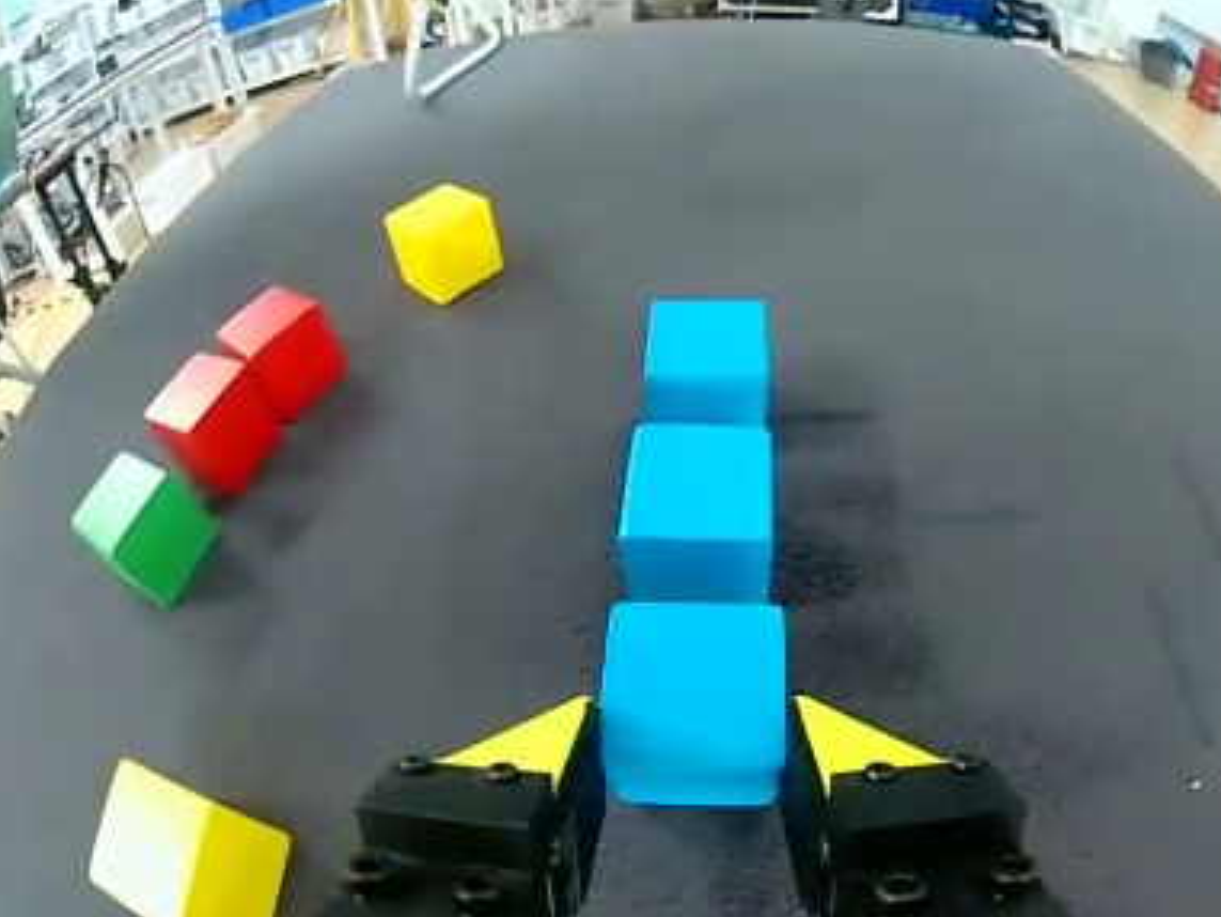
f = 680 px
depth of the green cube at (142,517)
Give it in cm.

About 13.4 centimetres.

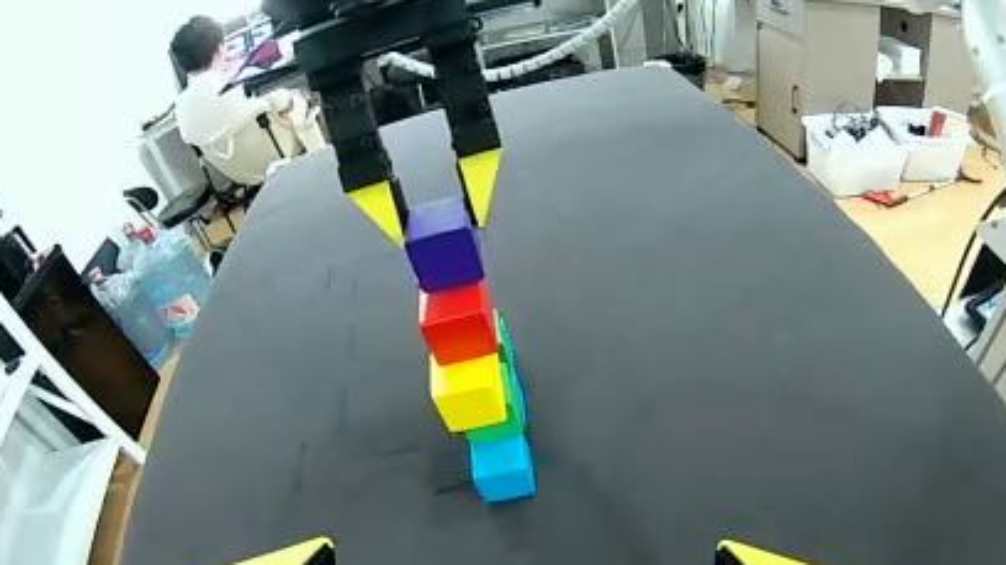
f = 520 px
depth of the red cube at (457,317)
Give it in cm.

About 23.6 centimetres.

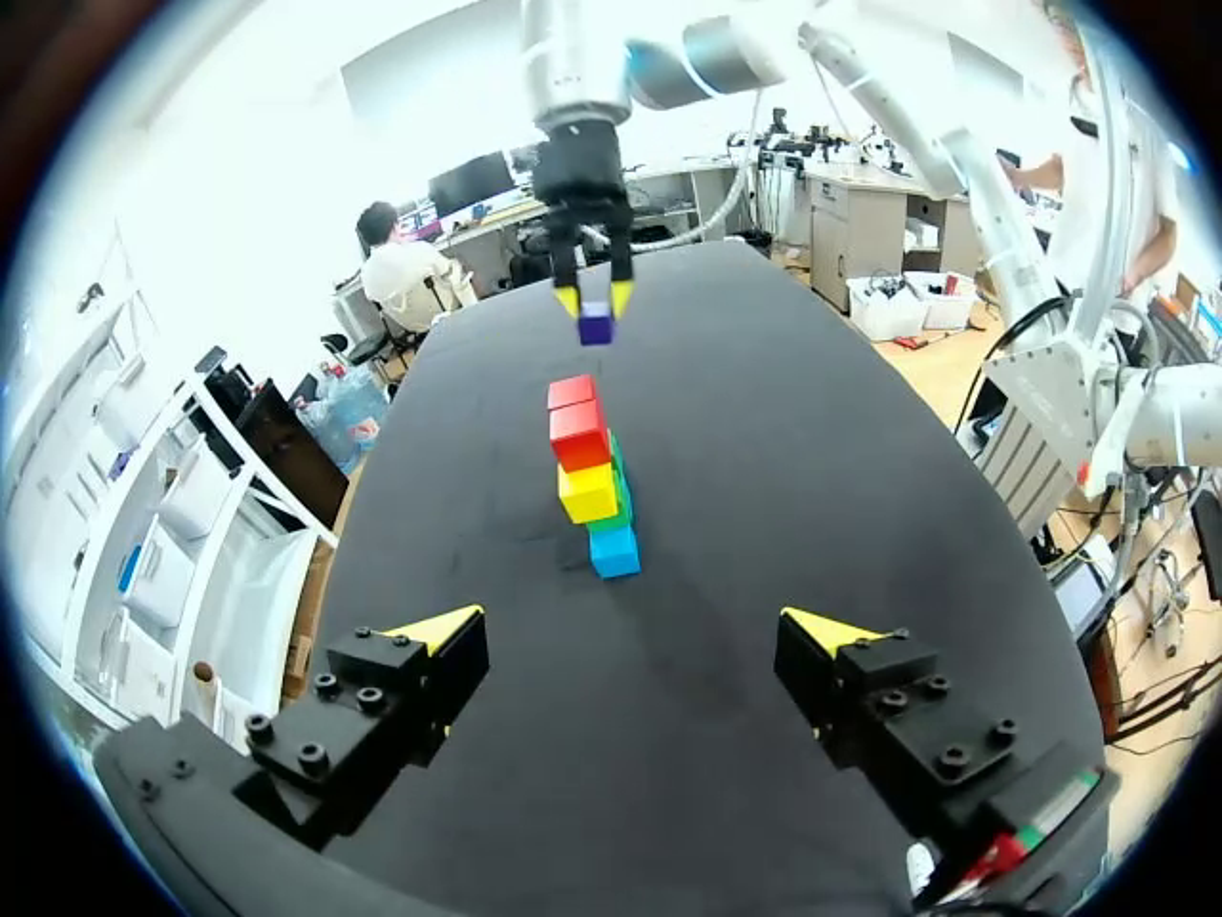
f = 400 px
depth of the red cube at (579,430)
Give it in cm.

About 23.6 centimetres.

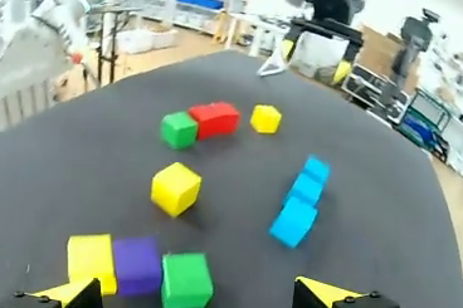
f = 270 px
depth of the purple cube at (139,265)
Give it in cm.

About 16.2 centimetres.

